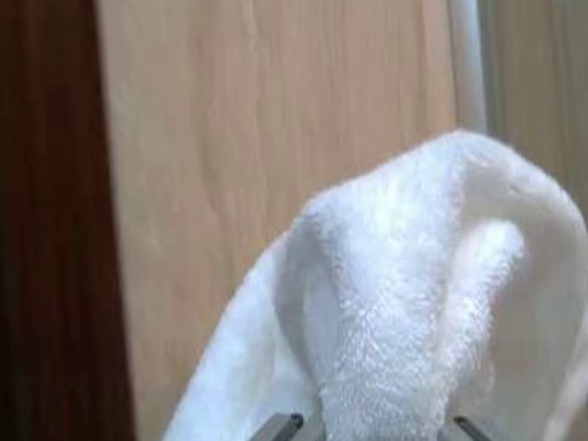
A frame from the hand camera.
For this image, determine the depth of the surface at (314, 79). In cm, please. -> 45.8 cm
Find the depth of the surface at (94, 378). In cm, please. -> 28.8 cm
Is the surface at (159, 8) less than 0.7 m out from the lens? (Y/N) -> Y
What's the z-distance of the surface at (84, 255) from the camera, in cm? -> 29.0 cm
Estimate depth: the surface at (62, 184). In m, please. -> 0.286 m
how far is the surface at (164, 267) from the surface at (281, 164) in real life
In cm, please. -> 12.5 cm
